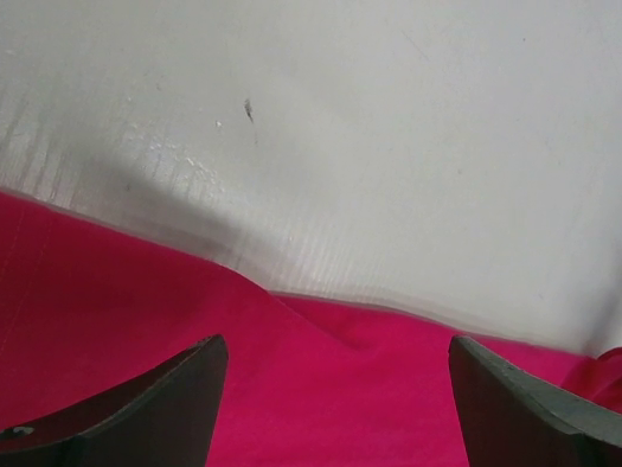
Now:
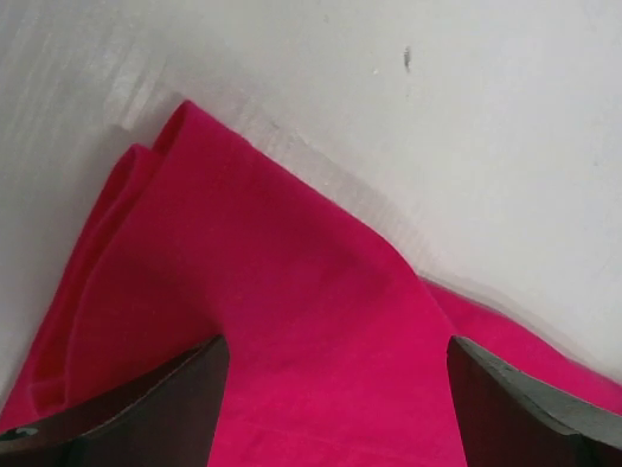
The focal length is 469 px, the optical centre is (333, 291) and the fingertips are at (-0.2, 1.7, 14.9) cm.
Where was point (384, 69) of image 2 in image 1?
[227, 121]
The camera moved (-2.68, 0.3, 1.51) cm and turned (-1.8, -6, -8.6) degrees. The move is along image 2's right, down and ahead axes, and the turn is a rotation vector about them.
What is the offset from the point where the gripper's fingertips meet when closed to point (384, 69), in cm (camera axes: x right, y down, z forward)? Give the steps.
Match in image 1: (227, 121)
Lens distortion: small
With the camera's turn undone = (227, 121) rotated by (1.8, 6, 8.6) degrees = (304, 97)
Disparity in x = 304 - 384 = -80 px
Pixels from centre = 304 - 333 = -29 px
Depth = (focal length × move right - pixels from centre × move ahead) / disparity = (469 × (-2.68) - (-29) × 1.51) / (-80) = (-1256.92 - (-43.79)) / (-80) = -1213.13 / (-80) = 15.2 cm
Right of the camera = (x - centre x) × depth / focal length = (384 - 333) × 15.2 / 469 = 1.7 cm
Down from the camera = (y - centre y) × depth / focal length = (69 - 291) × 15.2 / 469 = -7.2 cm
Offset = (right, down, depth) - fingertips = (1.7, -7.2, 15.2) - (-0.2, 1.7, 14.9) = (1.9, -8.9, 0.3) cm
If I closed now, would that point be between the fingertips? no
